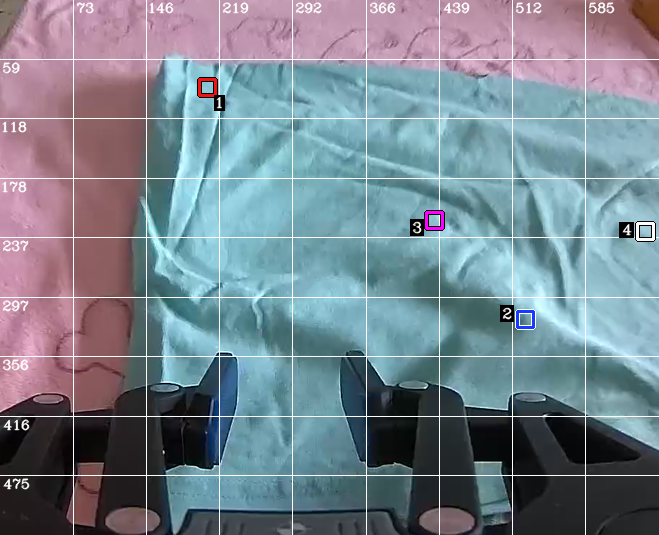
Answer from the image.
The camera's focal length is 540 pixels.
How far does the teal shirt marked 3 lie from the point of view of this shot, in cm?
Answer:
24.6 cm
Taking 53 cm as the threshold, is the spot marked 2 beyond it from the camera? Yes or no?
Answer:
No
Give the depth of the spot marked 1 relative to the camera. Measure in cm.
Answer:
26.1 cm
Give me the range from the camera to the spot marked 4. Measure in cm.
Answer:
26.9 cm
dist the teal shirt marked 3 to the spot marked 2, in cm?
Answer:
6.2 cm
